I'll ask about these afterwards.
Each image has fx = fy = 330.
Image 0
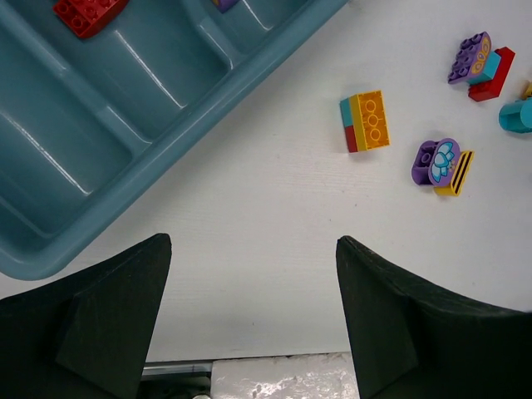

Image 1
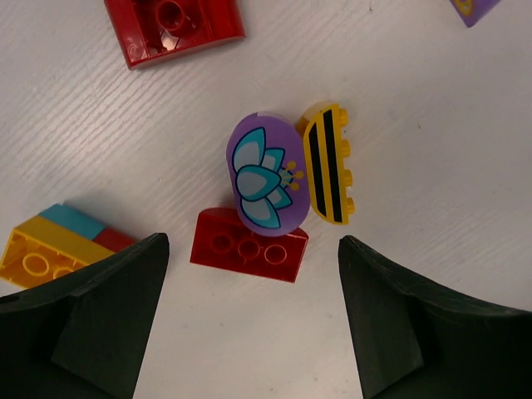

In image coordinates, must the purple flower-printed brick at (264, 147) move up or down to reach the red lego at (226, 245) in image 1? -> Down
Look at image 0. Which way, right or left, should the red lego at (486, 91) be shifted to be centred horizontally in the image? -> Left
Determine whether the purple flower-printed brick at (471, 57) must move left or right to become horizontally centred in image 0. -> Left
